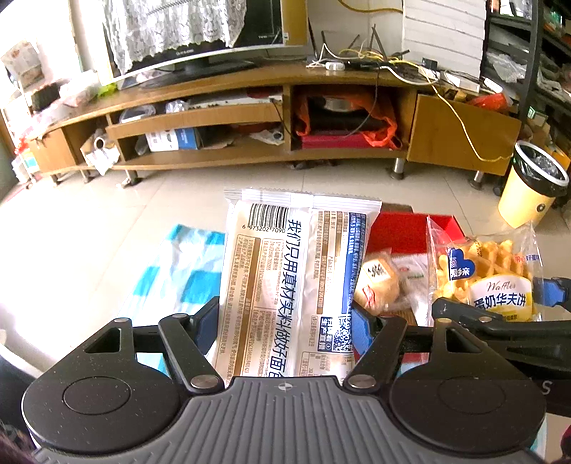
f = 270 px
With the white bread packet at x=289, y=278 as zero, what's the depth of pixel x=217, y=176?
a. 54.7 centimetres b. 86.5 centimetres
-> b
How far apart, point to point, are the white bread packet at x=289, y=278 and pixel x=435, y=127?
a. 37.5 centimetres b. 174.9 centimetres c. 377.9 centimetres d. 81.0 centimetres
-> d
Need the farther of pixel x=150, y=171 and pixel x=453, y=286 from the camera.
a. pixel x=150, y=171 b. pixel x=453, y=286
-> a
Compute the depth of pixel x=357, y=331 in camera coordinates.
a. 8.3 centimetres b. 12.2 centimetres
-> b
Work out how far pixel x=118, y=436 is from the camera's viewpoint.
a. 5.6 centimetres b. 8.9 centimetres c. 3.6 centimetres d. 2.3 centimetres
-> c
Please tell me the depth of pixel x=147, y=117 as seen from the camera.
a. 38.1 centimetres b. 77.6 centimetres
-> b
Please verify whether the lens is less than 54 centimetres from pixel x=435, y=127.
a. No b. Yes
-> a
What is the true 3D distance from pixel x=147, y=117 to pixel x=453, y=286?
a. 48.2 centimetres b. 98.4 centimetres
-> b
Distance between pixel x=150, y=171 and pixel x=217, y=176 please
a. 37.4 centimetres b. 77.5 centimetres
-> a
